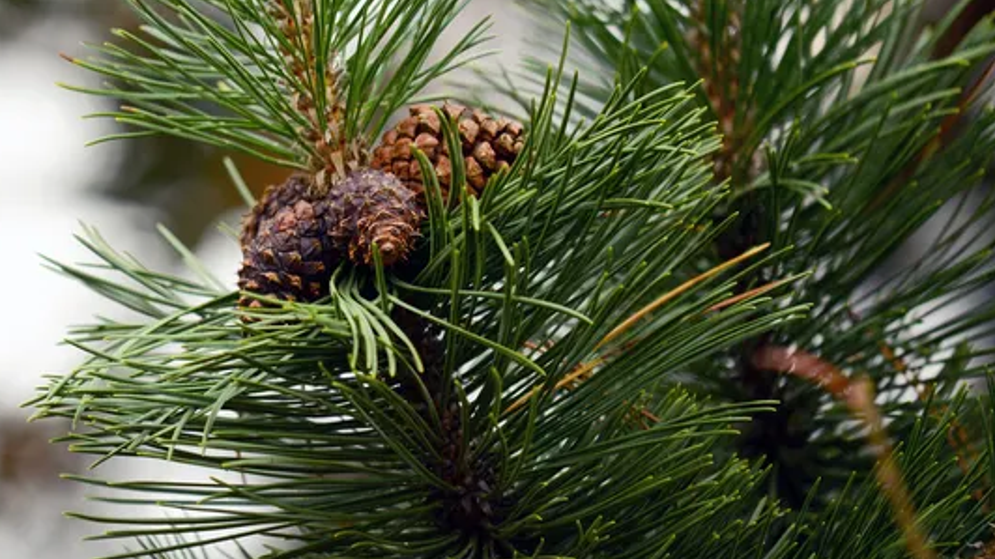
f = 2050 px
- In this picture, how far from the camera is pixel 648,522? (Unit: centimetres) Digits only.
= 56.5
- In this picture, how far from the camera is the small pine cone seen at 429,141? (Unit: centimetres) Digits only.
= 58.0
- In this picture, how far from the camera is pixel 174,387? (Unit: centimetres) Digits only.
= 54.6
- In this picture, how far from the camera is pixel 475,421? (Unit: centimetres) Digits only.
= 56.9
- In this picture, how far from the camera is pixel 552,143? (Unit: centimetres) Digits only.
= 56.9
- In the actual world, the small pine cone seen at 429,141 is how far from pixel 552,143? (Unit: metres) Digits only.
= 0.036
